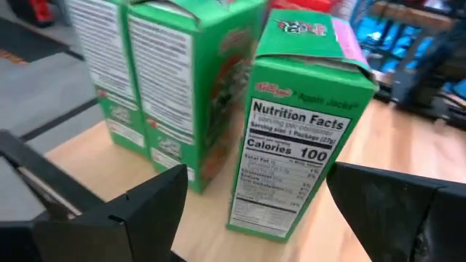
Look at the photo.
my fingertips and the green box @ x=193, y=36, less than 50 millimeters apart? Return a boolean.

false

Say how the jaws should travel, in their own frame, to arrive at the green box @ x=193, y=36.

27 millimeters to the left, 60 millimeters up, 7 millimeters forward

